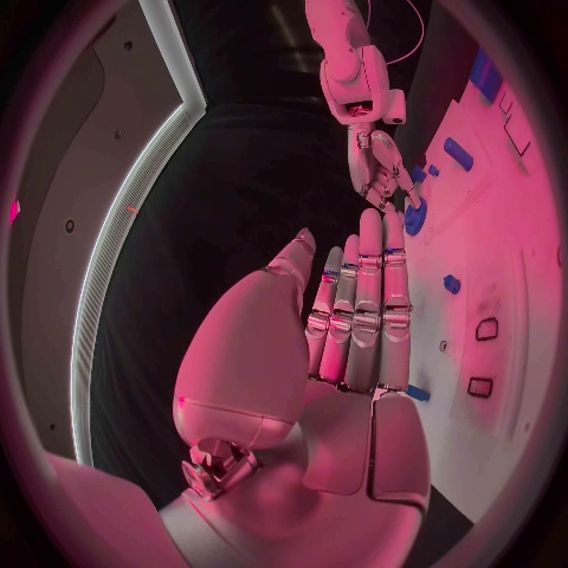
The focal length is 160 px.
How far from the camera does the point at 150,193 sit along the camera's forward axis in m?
0.917

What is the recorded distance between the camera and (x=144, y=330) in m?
0.664

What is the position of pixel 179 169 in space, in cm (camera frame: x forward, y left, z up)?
(91.1, 79.4, 68.0)

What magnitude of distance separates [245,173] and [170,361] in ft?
2.857

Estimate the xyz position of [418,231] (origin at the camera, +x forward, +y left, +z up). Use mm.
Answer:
(227, -238, 78)

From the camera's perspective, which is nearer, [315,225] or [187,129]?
[315,225]

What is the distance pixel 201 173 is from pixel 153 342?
2.803 feet

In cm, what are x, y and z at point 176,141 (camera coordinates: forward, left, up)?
(99.7, 96.9, 101.2)

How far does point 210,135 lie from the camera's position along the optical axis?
943 mm

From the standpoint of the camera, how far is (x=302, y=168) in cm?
74.8

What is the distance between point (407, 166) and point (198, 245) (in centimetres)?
89.9

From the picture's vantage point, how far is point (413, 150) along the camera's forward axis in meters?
0.299

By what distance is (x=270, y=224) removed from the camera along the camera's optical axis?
27.78 inches

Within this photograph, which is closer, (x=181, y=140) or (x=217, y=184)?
(x=217, y=184)

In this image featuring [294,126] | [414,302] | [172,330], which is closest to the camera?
[414,302]

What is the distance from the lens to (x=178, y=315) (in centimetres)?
66.7

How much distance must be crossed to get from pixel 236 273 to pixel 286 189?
1.321 ft

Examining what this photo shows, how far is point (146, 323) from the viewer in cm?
67.3

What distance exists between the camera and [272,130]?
83.9cm

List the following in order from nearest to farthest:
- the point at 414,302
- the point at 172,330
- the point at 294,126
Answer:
the point at 414,302, the point at 172,330, the point at 294,126

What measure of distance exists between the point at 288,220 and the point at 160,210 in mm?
896

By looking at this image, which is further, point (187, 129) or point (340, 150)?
point (187, 129)

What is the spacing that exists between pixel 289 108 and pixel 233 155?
1.623 ft
